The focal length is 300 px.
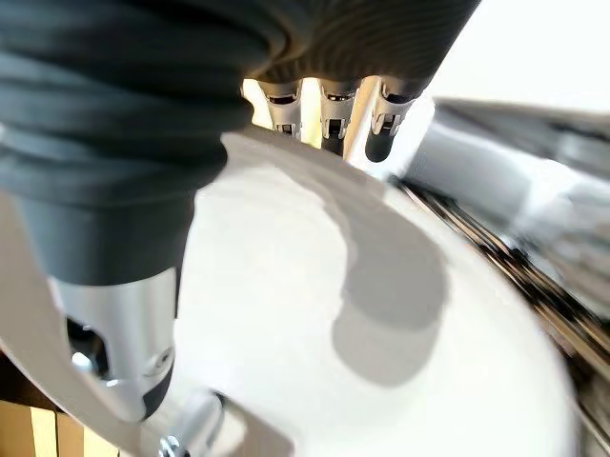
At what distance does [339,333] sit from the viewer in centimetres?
16.0

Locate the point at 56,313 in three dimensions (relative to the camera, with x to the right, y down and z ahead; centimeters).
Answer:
(-14.4, 4.4, 18.6)

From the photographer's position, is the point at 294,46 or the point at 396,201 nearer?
the point at 294,46

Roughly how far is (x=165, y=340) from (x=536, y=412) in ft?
0.500

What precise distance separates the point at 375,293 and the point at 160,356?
94 mm

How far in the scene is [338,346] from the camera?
16.4cm

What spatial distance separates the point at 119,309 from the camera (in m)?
0.063

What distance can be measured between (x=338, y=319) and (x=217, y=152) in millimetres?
121

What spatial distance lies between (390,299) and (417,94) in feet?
0.286

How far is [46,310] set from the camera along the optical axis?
0.603ft

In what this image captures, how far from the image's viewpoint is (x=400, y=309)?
0.447 ft

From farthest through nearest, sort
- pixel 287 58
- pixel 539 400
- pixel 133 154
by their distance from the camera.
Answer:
pixel 539 400
pixel 287 58
pixel 133 154

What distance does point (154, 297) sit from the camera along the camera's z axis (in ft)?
0.219

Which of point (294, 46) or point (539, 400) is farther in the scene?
point (539, 400)

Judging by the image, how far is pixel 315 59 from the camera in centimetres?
8.3

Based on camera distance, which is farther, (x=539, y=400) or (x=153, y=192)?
(x=539, y=400)

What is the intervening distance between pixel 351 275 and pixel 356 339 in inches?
1.68

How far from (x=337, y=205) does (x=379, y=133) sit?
82 millimetres

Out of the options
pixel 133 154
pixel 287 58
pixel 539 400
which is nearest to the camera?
pixel 133 154

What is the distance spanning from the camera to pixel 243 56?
0.049 meters

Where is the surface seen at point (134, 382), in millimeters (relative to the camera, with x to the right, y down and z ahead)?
(-38, 34, 74)

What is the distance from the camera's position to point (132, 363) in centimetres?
7.1

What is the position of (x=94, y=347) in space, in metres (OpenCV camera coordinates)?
(-0.043, 0.023, 0.066)
